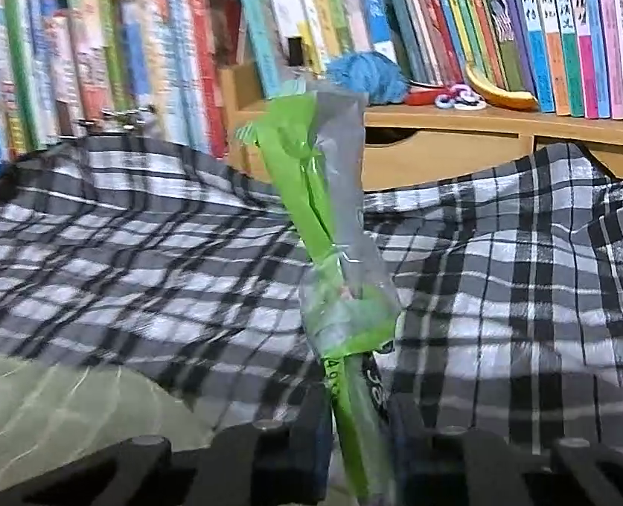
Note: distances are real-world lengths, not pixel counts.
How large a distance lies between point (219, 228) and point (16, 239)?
21.4 centimetres

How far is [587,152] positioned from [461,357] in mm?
210

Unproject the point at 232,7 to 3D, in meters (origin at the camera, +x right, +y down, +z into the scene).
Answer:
(-0.075, -0.225, 0.473)

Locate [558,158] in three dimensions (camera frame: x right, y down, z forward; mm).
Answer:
(185, -73, 386)

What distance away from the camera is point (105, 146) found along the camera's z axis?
0.524 meters

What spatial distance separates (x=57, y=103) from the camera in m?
0.571

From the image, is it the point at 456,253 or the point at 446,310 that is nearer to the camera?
the point at 446,310

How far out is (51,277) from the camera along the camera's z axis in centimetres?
41.5

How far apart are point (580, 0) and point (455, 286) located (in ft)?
0.782

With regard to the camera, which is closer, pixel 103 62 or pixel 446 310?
pixel 446 310

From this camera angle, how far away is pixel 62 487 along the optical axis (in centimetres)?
7.3

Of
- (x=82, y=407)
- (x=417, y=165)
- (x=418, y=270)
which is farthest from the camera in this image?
(x=417, y=165)

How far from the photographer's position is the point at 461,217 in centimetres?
41.4

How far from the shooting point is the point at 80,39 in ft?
1.747

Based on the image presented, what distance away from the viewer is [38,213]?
54.9 centimetres

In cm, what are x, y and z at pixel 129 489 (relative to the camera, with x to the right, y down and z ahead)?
(-2.6, 3.3, 7.1)

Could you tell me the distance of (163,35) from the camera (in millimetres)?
507

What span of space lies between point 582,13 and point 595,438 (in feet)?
1.016

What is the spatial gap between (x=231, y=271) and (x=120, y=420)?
0.504 feet

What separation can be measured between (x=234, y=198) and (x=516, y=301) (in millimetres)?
267

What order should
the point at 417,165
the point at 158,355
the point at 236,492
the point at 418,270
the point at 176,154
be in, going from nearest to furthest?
the point at 236,492 → the point at 158,355 → the point at 418,270 → the point at 417,165 → the point at 176,154

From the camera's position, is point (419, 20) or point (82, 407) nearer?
point (82, 407)

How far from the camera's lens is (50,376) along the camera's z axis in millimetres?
302
